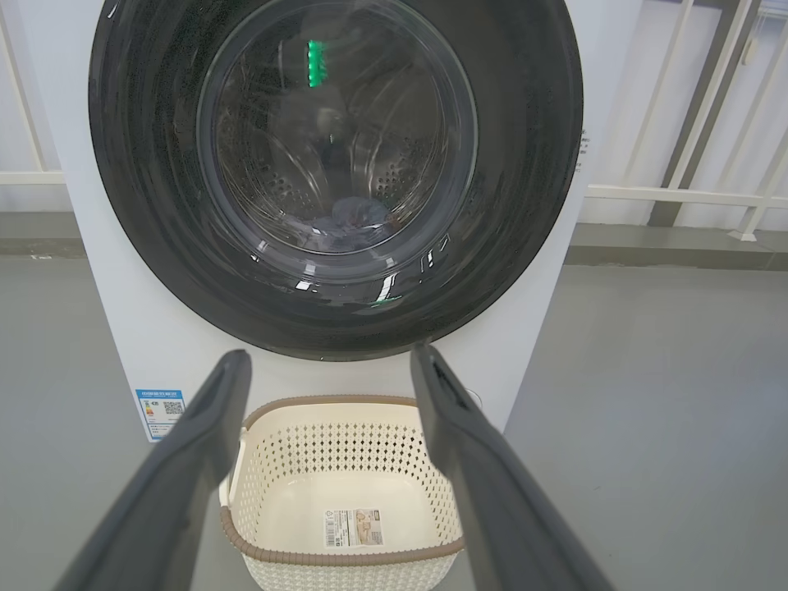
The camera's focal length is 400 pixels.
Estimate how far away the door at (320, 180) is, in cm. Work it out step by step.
True size ≈ 47.2 cm
Opposite edges: (103, 180), (571, 180)
Apparent size = 571 - 103 = 468 px
Depth = focal length · true size / apparent size = 400 · 47.2 / 468 = 40.3 cm
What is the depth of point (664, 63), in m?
1.164
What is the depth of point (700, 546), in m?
0.517
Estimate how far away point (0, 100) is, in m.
1.013
